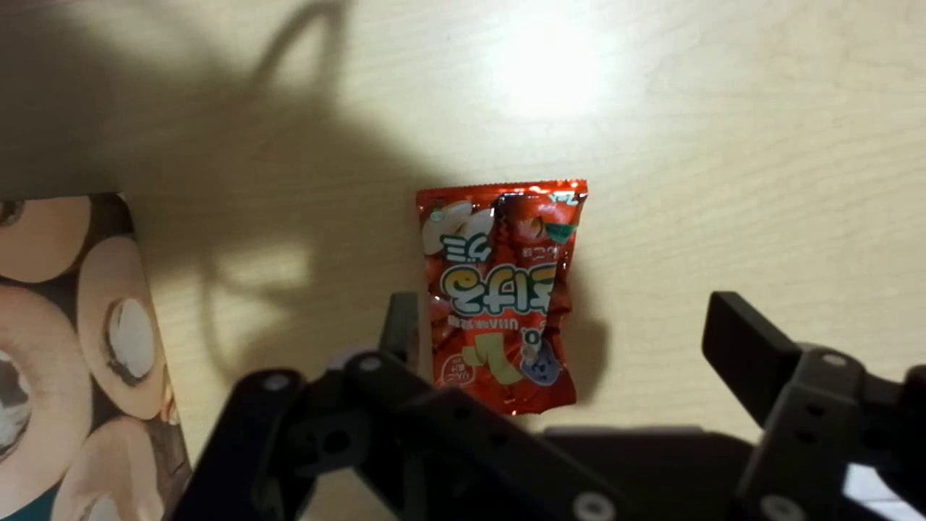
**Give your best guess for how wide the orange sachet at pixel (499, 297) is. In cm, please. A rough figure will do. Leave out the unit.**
9

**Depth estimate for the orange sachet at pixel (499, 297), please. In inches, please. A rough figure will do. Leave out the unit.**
13

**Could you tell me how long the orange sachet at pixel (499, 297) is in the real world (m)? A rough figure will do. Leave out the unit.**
0.15

